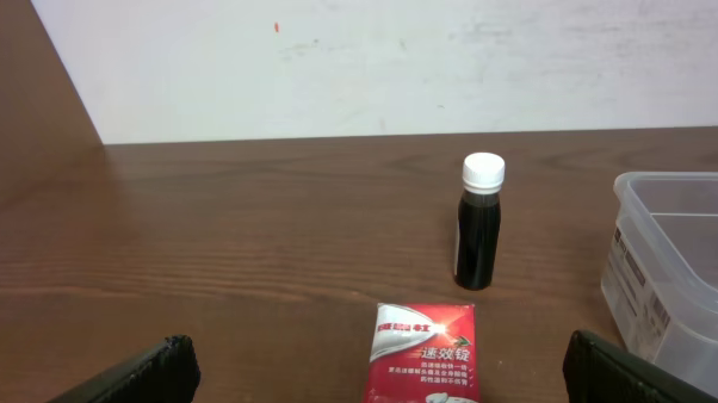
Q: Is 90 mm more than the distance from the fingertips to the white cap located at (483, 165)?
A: No
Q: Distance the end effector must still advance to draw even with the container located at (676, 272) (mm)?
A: Approx. 95 mm
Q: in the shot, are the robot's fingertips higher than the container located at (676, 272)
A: No
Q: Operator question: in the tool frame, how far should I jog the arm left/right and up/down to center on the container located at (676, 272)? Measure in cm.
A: Right 15.8 cm, down 4.2 cm
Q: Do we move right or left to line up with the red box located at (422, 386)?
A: Right
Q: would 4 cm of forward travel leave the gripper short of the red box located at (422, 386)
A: Yes
